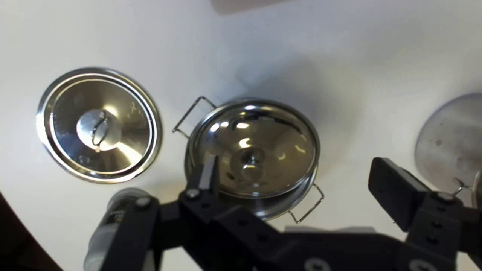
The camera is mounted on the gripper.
Estimate the lid at (99, 122)'s real width, not how big it looks in the image.
1) 0.054 metres
2) 0.098 metres
2
I want to know how far the lid at (99, 122) is from the camera.
1) 0.399 metres
2) 0.226 metres
2
